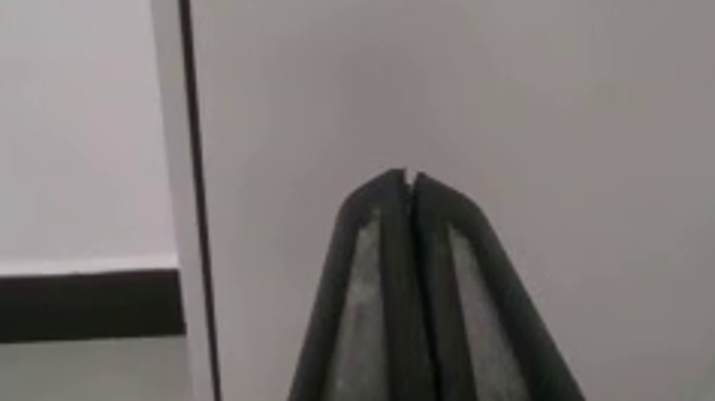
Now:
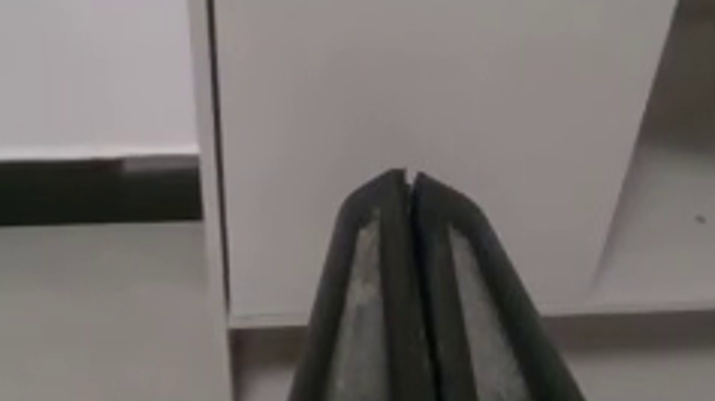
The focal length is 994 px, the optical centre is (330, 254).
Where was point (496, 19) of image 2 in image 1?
[560, 206]
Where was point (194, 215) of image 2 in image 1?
[187, 332]
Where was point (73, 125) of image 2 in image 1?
[47, 238]
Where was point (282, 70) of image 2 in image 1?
[286, 271]
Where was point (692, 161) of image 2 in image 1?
out of view
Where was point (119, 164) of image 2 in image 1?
[100, 279]
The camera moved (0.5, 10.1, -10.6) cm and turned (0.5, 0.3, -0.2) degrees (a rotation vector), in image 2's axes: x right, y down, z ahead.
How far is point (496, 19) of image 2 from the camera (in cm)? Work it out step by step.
In image 1: (560, 206)
Lens distortion: small
Without the rotation = (560, 206) rotated by (-0.5, -0.3, 0.2) degrees = (555, 216)
Disparity in y = 216 − 19 = 197 px
Pixels from centre = 216 − 254 = -38 px
Depth = (focal length × move down − pixels from centre × move ahead) ÷ disparity = (994 × 10.1 − (-38) × (-10.6)) ÷ 197 = (10039.4 − 402.8) ÷ 197 = 9636.6 ÷ 197 = 48.9 cm
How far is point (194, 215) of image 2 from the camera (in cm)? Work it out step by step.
In image 1: (187, 332)
Lens distortion: small
Without the rotation = (187, 332) rotated by (-0.5, -0.3, 0.2) degrees = (181, 340)
Disparity in y = 340 − 215 = 125 px
Pixels from centre = 340 − 254 = 86 px
Depth = (focal length × move down − pixels from centre × move ahead) ÷ disparity = (994 × 10.1 − 86 × (-10.6)) ÷ 125 = (10039.4 − (-911.6)) ÷ 125 = 10951 ÷ 125 = 87.6 cm
